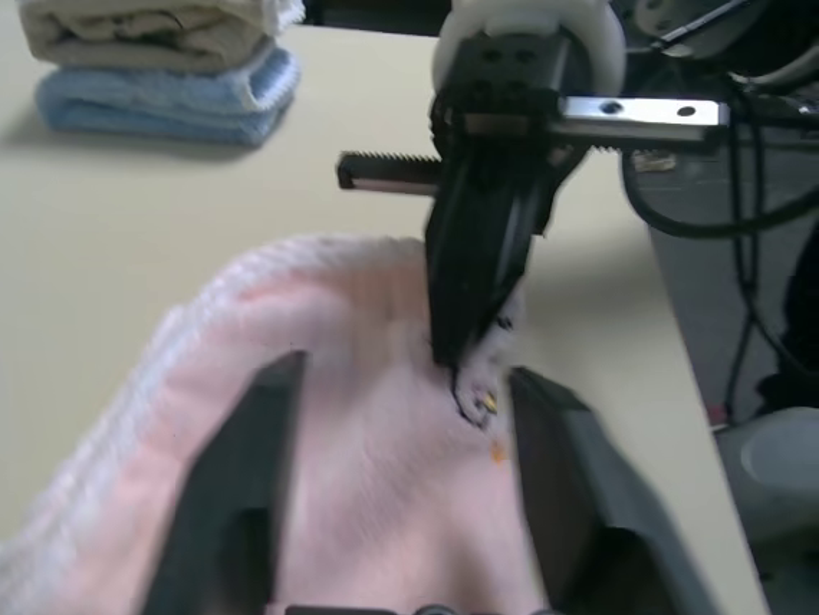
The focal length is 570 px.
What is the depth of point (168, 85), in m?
0.355
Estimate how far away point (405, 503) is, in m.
0.174
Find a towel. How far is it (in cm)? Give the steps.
Position in the image: (236, 107)
Opposite edges: (45, 121), (294, 88)
Size in the image = √((294 - 45)² + (121 - 88)²) = 251 px
Physical size ≈ 16.9 cm
Depth = focal length × physical size / size in the image = 570 × 16.9 / 251 = 38.4 cm
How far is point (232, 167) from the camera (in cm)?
36.1
